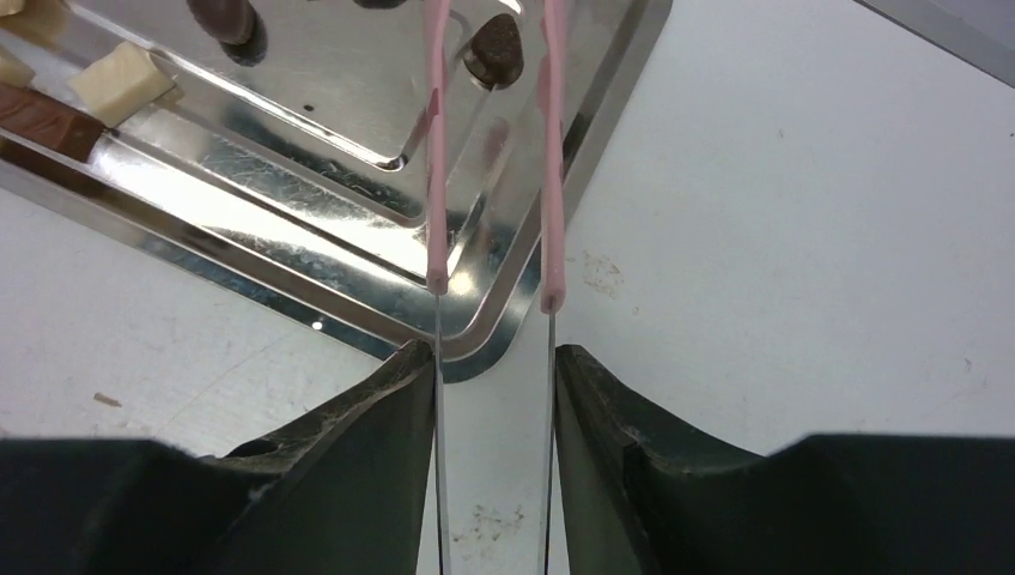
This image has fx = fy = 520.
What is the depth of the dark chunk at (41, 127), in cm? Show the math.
Real span ≈ 2.0 cm
Endpoints: (35, 143), (54, 100)
Span in pixels = √((54 − 35)² + (143 − 100)²) = 47 px
Distance = focal length × real span ÷ span in pixels = 520 × 2.0 ÷ 47 = 22.1 cm
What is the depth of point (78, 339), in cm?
23.9
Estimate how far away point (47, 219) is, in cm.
23.8
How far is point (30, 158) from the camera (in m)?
0.234
